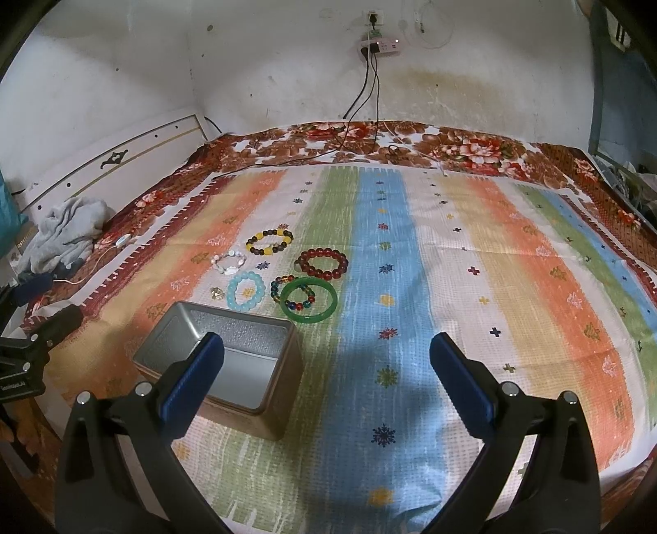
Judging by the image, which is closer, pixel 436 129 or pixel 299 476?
pixel 299 476

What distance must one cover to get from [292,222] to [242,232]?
10.4 cm

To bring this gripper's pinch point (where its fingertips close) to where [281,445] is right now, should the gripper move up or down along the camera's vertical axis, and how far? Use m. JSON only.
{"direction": "down", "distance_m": 0.123}

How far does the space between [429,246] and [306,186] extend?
0.38 meters

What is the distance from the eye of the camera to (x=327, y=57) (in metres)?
0.84

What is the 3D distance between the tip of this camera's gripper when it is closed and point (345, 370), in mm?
134

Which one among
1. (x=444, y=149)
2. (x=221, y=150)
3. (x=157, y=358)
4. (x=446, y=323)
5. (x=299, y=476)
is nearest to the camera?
(x=299, y=476)

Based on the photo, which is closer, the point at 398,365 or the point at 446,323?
the point at 398,365

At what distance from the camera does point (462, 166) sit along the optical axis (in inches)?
29.07

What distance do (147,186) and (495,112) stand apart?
5.103 feet

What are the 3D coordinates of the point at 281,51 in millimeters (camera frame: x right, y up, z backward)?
(-218, 995, -845)

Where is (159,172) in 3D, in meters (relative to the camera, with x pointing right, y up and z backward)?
(-0.745, 0.409, -0.873)

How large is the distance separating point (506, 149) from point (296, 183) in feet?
2.73

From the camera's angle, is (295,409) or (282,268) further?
(282,268)

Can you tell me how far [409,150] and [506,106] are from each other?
0.59 meters

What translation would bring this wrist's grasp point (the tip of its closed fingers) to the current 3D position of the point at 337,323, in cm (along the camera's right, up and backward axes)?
(0.9, -3.2, -16.6)

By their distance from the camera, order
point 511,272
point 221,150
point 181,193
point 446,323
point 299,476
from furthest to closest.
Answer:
point 221,150, point 181,193, point 511,272, point 446,323, point 299,476

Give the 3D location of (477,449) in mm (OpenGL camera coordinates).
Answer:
(135, -167, -152)

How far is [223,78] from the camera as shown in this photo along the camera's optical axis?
3.136 feet

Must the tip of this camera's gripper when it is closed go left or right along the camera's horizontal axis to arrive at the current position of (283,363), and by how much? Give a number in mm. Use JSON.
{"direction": "left", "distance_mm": 36}

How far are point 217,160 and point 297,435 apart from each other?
1053 mm

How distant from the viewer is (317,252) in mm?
399

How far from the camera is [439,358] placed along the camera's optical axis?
0.10 m

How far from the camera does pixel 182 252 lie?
0.44 m

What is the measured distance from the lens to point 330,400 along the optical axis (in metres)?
0.21

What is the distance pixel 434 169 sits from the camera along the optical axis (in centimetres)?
71.5

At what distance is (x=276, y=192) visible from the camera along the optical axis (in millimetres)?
623
